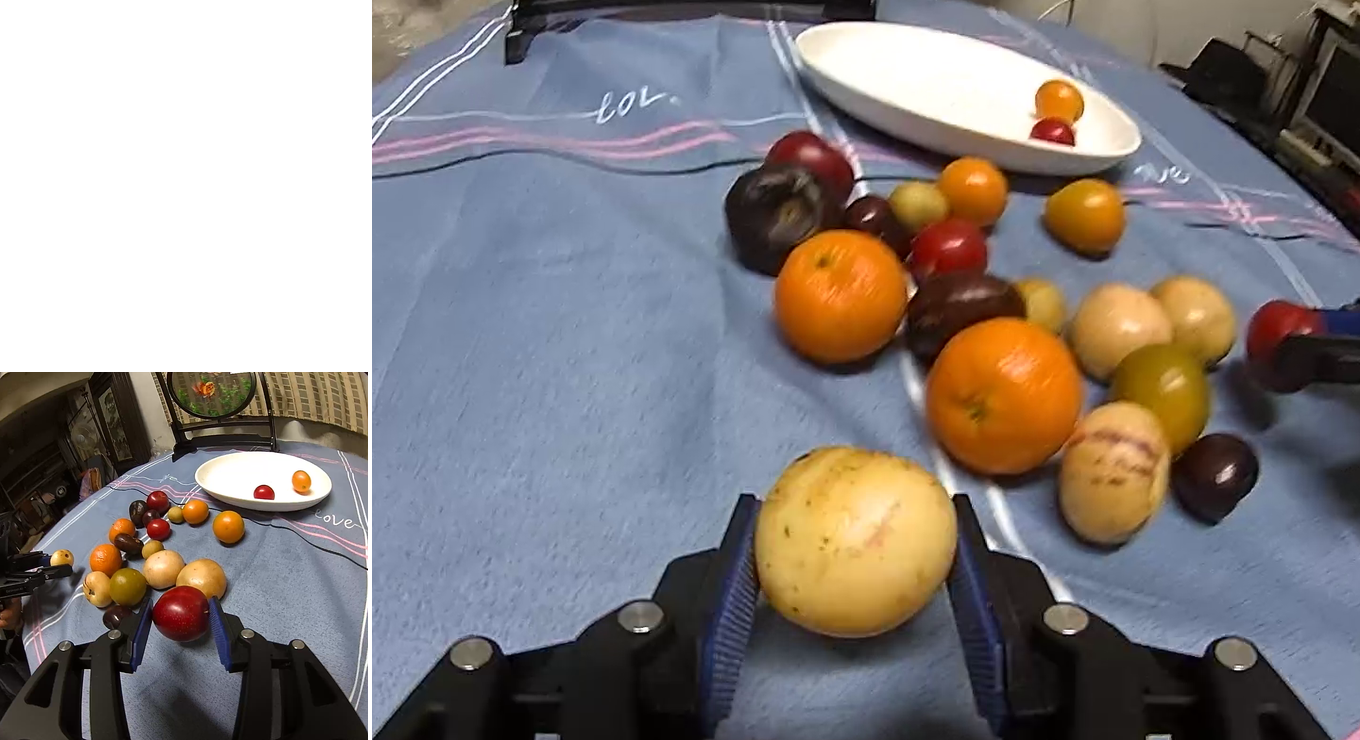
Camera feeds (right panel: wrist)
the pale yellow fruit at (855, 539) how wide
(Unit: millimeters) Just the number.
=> 36
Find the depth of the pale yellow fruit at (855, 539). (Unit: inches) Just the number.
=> 3.6
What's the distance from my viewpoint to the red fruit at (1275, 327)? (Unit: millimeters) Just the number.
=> 184
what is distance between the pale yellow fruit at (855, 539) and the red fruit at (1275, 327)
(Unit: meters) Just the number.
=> 0.194
